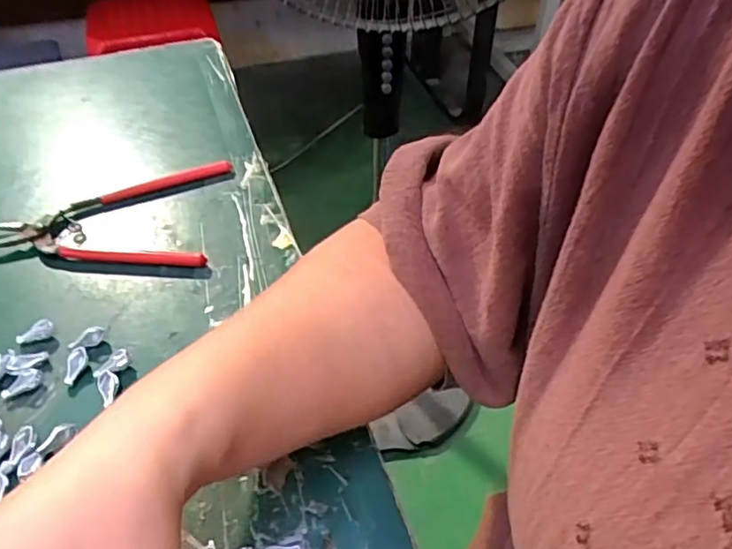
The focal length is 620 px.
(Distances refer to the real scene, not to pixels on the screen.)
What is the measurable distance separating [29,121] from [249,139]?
7.82 inches

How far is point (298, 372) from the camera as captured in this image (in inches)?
9.85

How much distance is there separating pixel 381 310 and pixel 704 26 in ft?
0.54

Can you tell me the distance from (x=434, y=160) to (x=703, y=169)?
17.8 centimetres

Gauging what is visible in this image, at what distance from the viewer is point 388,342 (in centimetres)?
28.0

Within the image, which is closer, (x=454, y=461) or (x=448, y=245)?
(x=448, y=245)

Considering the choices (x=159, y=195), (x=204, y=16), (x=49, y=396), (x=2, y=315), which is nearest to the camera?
(x=49, y=396)

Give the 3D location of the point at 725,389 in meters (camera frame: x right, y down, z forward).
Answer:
(0.095, 0.030, 0.166)

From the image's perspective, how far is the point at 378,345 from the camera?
0.28 metres

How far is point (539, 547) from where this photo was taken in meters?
0.21

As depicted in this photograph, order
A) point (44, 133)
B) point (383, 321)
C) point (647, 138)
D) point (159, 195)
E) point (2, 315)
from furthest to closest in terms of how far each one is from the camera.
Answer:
1. point (44, 133)
2. point (159, 195)
3. point (2, 315)
4. point (383, 321)
5. point (647, 138)

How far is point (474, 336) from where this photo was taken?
287 mm

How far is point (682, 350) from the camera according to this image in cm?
17.8

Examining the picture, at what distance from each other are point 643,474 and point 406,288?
0.14 m

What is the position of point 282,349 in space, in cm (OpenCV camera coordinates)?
(-3.4, 3.0, 25.1)

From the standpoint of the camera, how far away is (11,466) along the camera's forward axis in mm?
288

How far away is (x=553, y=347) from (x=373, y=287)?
92 millimetres

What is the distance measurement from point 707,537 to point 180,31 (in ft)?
4.67

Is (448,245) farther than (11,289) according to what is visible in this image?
No

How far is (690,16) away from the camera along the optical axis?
0.18m

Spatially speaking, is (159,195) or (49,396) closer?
(49,396)

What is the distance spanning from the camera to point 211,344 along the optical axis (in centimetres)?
24.8

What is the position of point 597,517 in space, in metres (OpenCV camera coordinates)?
(0.070, 0.074, 0.189)
